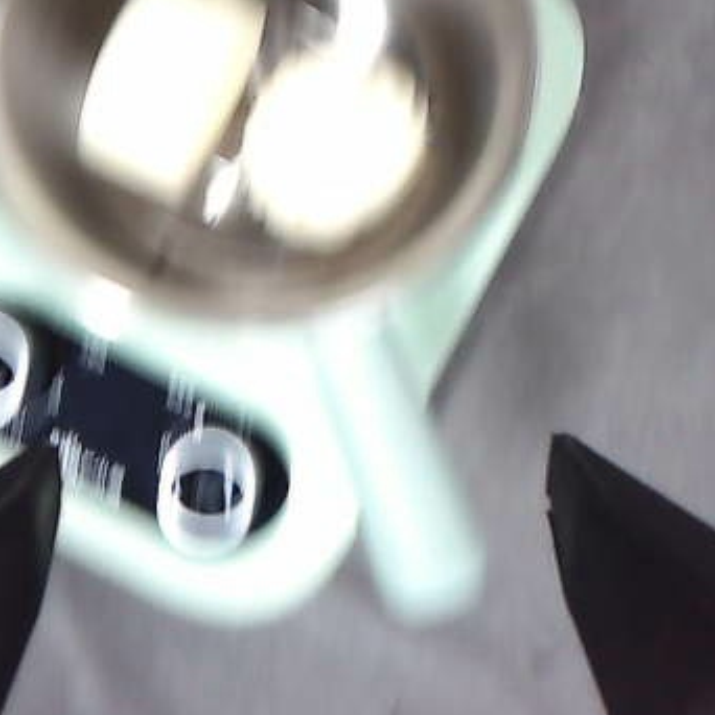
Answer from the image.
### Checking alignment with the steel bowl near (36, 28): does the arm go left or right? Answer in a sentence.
Horizontally, the steel bowl is offset from the gripper to the left.

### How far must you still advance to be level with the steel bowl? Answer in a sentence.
Measured along the approach axis, the fingertips are short of the steel bowl by 15.1 centimetres.

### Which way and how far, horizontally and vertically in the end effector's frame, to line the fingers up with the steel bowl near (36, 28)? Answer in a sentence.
To line the gripper up with the steel bowl near (36, 28) in its own frame, it should move 7.2 centimetres left and 3.5 centimetres up.

